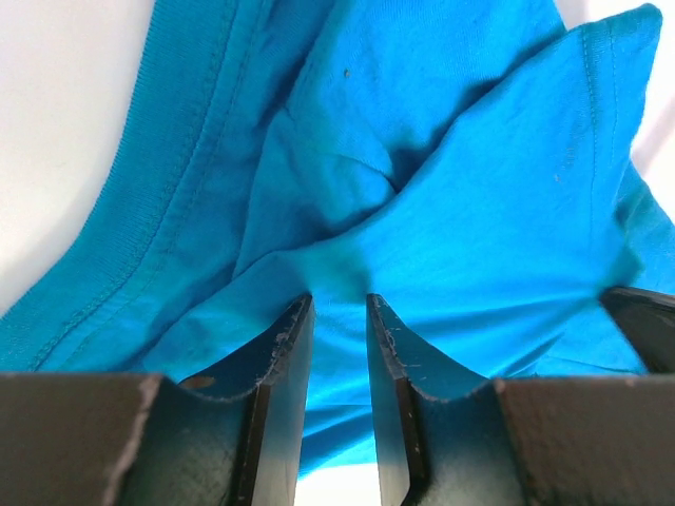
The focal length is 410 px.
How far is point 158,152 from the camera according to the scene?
3.85 inches

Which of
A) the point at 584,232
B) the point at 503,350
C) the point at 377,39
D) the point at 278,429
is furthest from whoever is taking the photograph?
the point at 503,350

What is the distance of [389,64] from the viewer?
107 millimetres

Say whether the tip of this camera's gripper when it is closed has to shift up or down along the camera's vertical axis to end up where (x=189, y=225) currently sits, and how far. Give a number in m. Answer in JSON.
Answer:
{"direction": "up", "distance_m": 0.023}

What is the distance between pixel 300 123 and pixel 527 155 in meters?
0.09

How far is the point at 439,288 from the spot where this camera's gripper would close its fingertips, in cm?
4.5

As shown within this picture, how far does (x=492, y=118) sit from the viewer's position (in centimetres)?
12.7

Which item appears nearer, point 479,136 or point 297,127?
point 297,127

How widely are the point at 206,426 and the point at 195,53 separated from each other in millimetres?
77

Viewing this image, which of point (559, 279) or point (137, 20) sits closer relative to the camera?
point (137, 20)

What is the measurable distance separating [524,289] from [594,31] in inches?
4.28

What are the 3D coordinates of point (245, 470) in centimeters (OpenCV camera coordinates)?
(-1.4, 3.4, 6.1)

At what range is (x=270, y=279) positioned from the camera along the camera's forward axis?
0.13 metres

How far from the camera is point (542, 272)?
0.19m

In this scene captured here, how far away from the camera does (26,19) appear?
0.08 meters

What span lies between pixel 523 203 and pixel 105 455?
157mm

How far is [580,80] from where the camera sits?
133mm

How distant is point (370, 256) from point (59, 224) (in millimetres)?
88

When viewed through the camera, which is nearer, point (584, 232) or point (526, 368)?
point (584, 232)

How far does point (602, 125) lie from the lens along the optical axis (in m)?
0.15

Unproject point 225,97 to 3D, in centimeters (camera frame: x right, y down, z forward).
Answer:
(-2.6, -3.4, 9.7)

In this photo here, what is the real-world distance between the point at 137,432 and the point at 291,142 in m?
0.09

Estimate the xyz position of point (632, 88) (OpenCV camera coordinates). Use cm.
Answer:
(10.5, -5.4, 14.5)

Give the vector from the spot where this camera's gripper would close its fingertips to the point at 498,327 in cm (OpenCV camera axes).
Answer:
(8.1, 2.3, 4.9)

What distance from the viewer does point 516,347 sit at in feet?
0.69

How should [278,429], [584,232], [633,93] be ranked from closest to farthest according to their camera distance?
[278,429]
[633,93]
[584,232]

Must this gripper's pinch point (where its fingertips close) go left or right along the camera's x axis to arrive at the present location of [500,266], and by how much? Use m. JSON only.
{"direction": "right", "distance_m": 0.071}
